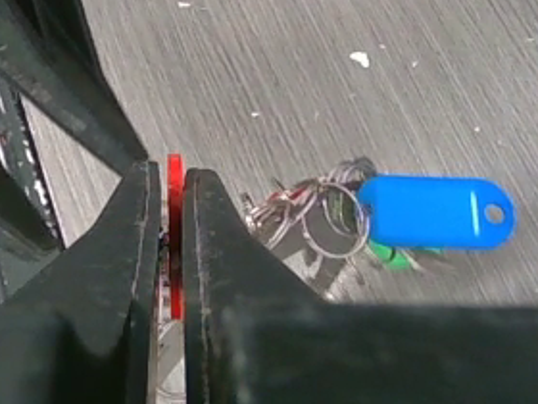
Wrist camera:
Prompt: How big is the blue tag near <448, 214> along its longest side in cm? No need to be exact.
Response: 5 centimetres

Prompt: check: width of the blue tag near <448, 214> < 4 centimetres? Reply YES or NO.
Response: YES

